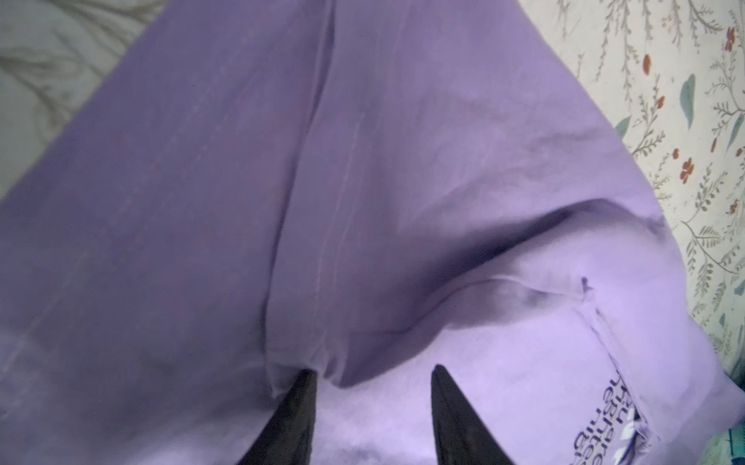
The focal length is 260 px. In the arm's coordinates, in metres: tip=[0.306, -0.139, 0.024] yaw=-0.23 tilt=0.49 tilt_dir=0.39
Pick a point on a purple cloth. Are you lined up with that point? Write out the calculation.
Purple cloth: at (319, 149)
Going straight down, the gripper lands at: (362, 369)
Offset right in the image ≈ -0.014 m
Offset up in the image ≈ 0.076 m
Image right, in the arm's axes = (cos(yaw), sin(yaw)) = (cos(-0.23), sin(-0.23)) = (0.974, -0.228)
Image up, in the arm's axes = (-sin(yaw), cos(yaw)) = (0.228, 0.974)
Move = offset right * image right + offset up * image up = -0.014 * (0.974, -0.228) + 0.076 * (0.228, 0.974) = (0.004, 0.077) m
New position = tip + move = (0.306, -0.139) + (0.004, 0.077) = (0.310, -0.062) m
Distance to move = sqrt(0.004^2 + 0.077^2) = 0.077 m
Lined up (within 0.02 m)? 0.077 >= 0.02, so no
